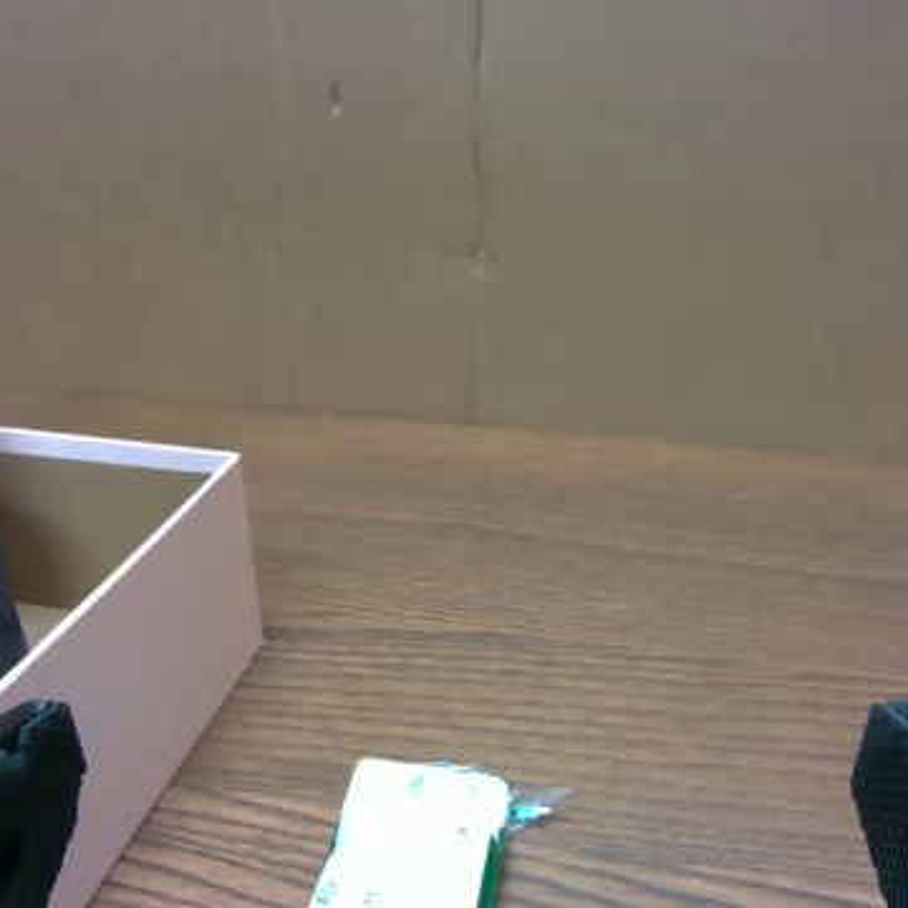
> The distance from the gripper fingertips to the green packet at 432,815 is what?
0.21 metres.
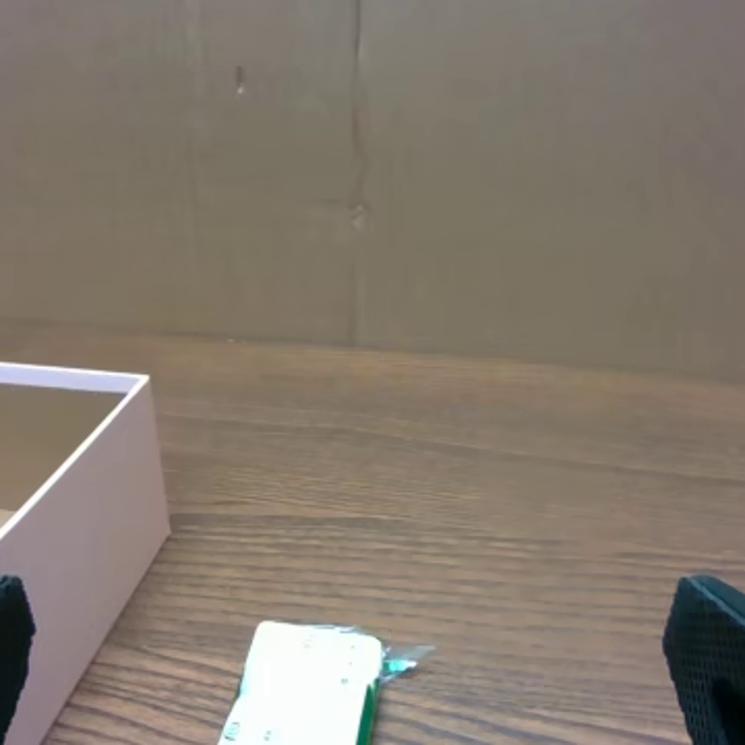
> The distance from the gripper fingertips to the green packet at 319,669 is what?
0.21 metres.
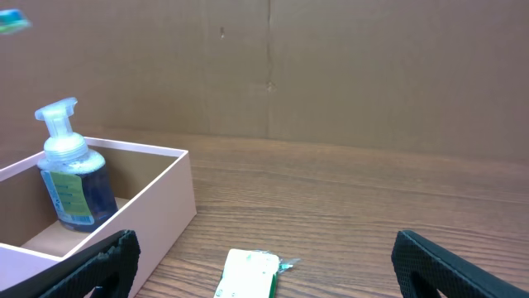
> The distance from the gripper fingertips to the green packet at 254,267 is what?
0.21 metres.
